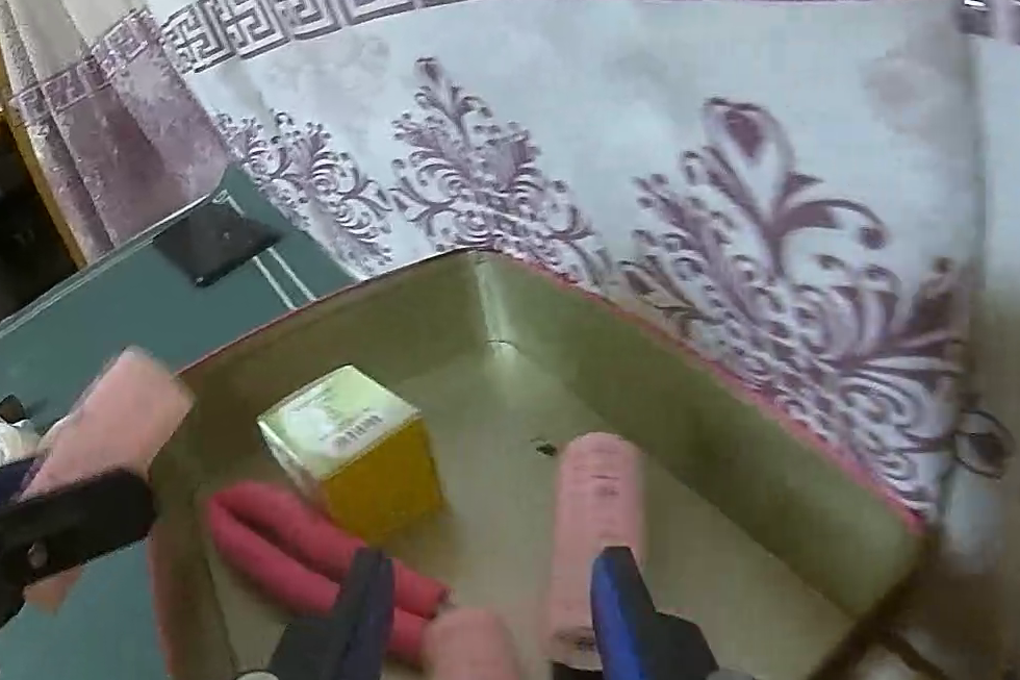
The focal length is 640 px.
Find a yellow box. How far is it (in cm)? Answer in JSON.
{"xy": [355, 449], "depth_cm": 21.4}
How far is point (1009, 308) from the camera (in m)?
0.096
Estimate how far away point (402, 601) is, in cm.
19.9
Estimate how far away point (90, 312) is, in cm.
49.7
